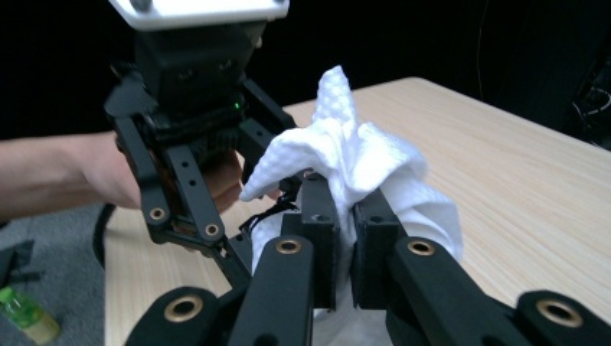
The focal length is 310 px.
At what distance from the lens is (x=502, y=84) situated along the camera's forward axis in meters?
1.546

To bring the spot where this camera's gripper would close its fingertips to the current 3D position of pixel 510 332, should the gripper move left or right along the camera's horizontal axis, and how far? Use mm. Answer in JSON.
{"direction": "right", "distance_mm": 21}

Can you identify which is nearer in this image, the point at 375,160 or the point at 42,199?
the point at 375,160

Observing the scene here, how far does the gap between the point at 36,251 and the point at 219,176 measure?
4.666 feet

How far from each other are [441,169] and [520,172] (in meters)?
0.094

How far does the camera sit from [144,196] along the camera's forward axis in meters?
0.128

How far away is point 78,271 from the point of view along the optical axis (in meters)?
1.107

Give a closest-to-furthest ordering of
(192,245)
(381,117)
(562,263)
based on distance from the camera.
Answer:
(192,245) → (562,263) → (381,117)

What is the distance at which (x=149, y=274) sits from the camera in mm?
278

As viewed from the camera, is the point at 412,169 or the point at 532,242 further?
the point at 532,242

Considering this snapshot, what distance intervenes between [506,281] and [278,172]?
10.16 inches

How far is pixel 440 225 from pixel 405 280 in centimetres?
5.3

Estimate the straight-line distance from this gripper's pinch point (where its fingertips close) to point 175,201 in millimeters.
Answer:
73

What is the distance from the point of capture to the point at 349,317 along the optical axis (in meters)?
0.088

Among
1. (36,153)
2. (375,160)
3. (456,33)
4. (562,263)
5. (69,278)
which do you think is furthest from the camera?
(456,33)

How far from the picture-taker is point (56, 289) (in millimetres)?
1050

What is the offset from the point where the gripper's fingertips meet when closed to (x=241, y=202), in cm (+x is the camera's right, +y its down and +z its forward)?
(-8.1, 2.7, 24.1)

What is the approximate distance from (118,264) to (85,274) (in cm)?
104.1

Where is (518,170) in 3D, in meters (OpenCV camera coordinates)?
(0.263, -0.002, 0.384)

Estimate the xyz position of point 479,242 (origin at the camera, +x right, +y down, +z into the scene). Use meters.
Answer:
(0.164, 0.066, 0.294)

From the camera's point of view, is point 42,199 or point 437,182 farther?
point 437,182

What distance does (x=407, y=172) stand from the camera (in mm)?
103

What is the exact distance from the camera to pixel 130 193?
17.6 cm

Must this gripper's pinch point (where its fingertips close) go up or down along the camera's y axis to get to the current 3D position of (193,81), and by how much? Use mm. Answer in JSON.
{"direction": "up", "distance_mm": 47}

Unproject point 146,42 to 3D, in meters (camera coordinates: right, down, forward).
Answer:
(-0.061, -0.050, 0.120)

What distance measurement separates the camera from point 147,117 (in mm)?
143

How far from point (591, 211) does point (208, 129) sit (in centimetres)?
38.9
